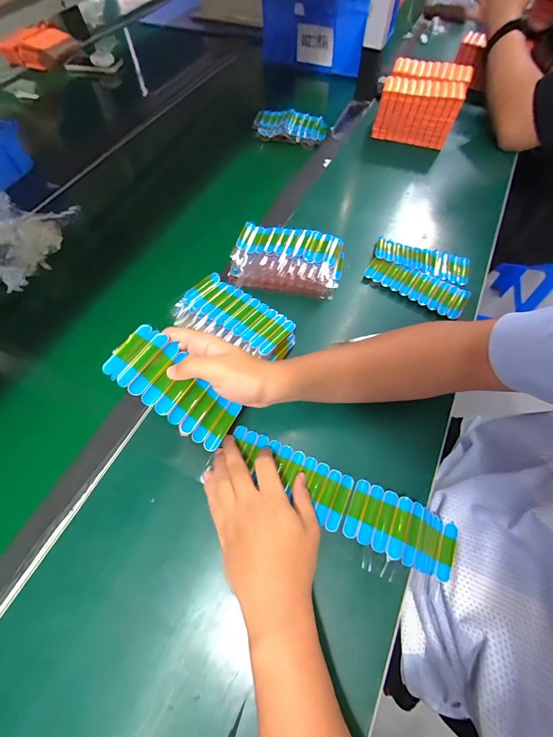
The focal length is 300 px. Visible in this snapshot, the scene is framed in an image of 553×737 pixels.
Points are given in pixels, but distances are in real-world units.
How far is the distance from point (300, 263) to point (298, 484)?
0.991ft

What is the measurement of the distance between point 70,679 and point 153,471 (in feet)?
0.608

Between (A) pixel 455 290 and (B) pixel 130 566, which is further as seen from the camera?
(A) pixel 455 290

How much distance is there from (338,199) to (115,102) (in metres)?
0.989

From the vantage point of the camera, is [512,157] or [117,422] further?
[512,157]

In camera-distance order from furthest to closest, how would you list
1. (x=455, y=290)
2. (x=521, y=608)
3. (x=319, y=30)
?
(x=319, y=30)
(x=455, y=290)
(x=521, y=608)

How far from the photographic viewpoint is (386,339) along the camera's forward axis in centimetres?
33.5

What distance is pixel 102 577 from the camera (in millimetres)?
302

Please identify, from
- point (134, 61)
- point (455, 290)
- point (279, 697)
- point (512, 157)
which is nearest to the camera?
point (279, 697)

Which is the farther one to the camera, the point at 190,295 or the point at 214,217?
the point at 214,217

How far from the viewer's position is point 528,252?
89.0cm

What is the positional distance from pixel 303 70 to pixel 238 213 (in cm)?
51.8

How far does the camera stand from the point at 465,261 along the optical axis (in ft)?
1.647

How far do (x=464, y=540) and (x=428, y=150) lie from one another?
2.531 feet

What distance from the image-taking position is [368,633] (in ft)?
0.957

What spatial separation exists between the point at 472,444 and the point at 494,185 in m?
0.570

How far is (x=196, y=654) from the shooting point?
284mm

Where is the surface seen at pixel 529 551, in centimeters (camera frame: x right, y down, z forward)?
(24.8, 17.9, 29.4)

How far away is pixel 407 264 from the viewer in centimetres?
48.8

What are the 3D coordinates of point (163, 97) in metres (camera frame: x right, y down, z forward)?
(-0.402, -0.960, 1.063)

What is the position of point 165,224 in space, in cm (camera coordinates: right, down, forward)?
(-27.3, -35.2, 73.5)

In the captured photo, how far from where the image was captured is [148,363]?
28.5cm

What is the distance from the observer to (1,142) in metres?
0.564
